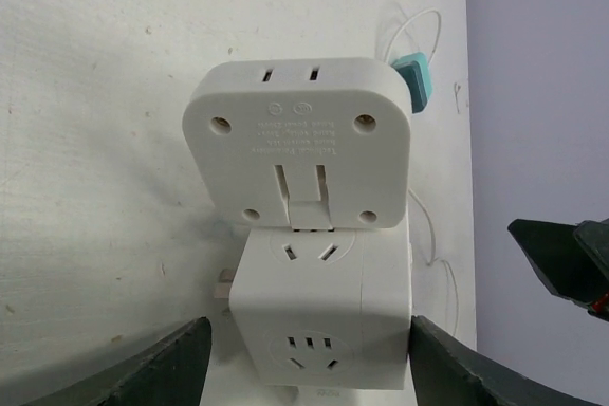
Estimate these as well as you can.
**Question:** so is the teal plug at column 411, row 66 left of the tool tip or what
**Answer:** No

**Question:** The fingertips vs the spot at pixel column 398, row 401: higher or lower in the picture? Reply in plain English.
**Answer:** The fingertips are higher in the picture.

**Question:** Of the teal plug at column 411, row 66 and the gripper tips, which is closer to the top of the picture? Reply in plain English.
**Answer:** The teal plug at column 411, row 66 is nearer the top of the picture than the gripper tips.

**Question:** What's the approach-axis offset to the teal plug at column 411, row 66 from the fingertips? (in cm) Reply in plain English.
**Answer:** The axial distance from the jaws to the teal plug at column 411, row 66 is 26.7cm.

